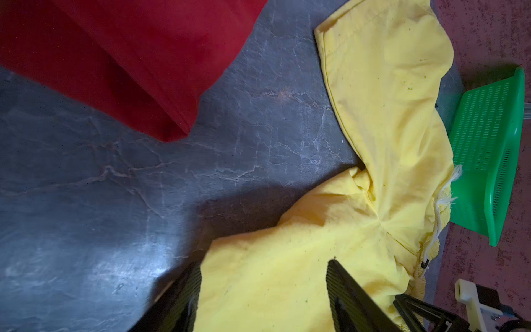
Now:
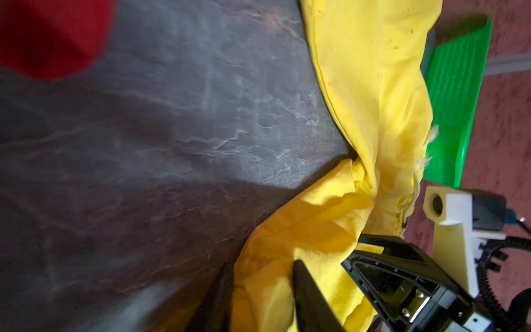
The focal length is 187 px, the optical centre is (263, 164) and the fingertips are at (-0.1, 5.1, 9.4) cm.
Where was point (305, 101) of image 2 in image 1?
[309, 146]
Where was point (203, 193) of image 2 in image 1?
[228, 204]
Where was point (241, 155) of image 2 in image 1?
[255, 182]
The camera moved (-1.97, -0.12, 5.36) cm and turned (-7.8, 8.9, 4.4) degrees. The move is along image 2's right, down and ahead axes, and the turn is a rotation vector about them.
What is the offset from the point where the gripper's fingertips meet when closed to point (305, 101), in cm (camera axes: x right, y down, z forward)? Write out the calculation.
Match in image 1: (309, 146)
Lens distortion: small
Corrected for the turn = (309, 146) rotated by (7.8, -8.9, -4.4) degrees = (277, 118)
Disparity in x = 277 - 305 = -28 px
Pixels from centre = 277 - 263 = 14 px
Depth = (focal length · move right - pixels from centre · move ahead) / disparity = (187 · (-1.97) - 14 · 5.36) / (-28) = (-368.39 - 75.04) / (-28) = -443.43 / (-28) = 15.8 cm
Right of the camera ≈ 3.5 cm
Down from the camera ≈ -5.0 cm
Offset = (right, down, depth) - fingertips = (3.5, -5.0, 15.8) - (-0.1, 5.1, 9.4) = (3.6, -10.1, 6.4) cm
Between the fingers? no
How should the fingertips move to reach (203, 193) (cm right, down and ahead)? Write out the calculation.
Match in image 1: (228, 204)
Lens distortion: small, but non-square pixels can throw off triangulation
Depth ≈ 10.5 cm
Right of the camera = (x - centre x) · depth / focal length = (203 - 263) · 10.5 / 187 = -3.4 cm
Down from the camera = (y - centre y) · depth / focal length = (193 - 164) · 10.5 / 187 = 1.6 cm
Offset = (right, down, depth) - fingertips = (-3.4, 1.6, 10.5) - (-0.1, 5.1, 9.4) = (-3.3, -3.5, 1.1) cm
Between the fingers? no
